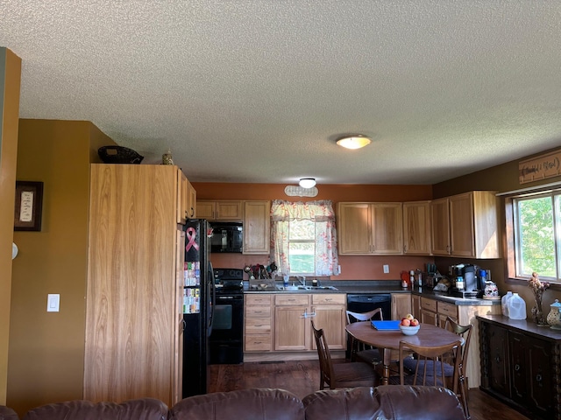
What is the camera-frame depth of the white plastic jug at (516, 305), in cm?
388.1
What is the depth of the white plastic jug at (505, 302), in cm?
402.7
